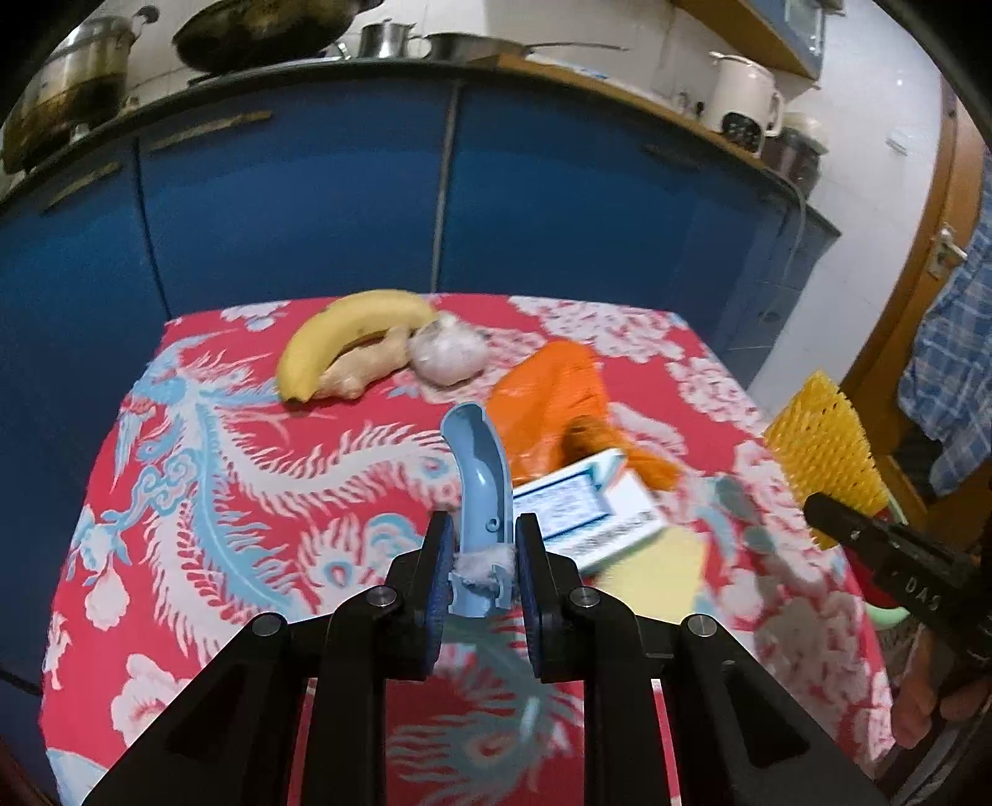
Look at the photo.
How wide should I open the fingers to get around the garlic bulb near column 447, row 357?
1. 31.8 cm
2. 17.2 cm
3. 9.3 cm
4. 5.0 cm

4

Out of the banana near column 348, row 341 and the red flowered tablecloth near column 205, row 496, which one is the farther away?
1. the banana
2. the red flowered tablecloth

1

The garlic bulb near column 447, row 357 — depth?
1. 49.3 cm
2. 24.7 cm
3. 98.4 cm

2

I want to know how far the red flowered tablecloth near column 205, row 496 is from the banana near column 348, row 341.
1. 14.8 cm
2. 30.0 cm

1

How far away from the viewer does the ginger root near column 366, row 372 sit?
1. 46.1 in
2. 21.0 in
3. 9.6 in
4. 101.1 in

3

